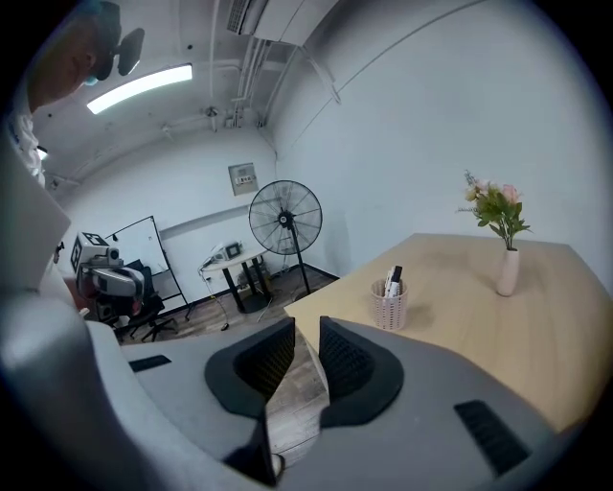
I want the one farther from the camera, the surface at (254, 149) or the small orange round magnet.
not in the image
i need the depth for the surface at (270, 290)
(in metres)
2.32 meters
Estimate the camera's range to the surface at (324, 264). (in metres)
2.28 meters
